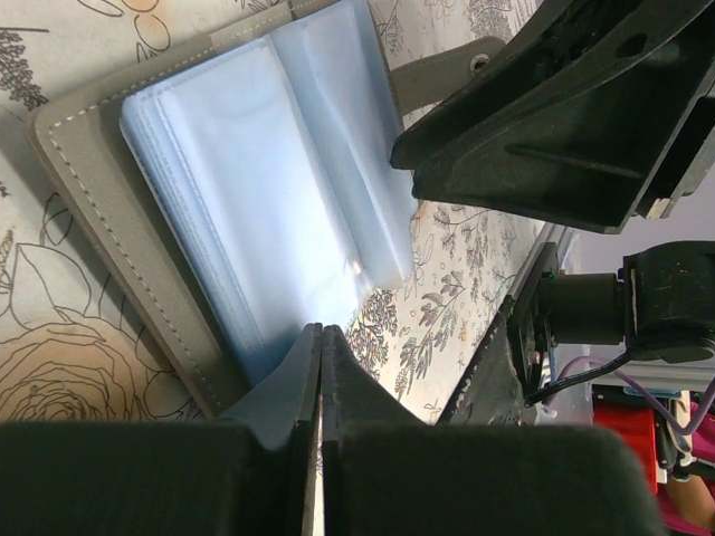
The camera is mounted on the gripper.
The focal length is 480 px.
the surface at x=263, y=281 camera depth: 0.124 meters
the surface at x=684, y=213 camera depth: 0.651 meters
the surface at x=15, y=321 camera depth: 0.083 meters
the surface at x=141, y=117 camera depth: 0.089 meters
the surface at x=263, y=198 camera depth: 0.126 meters
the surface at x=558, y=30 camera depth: 0.188 meters
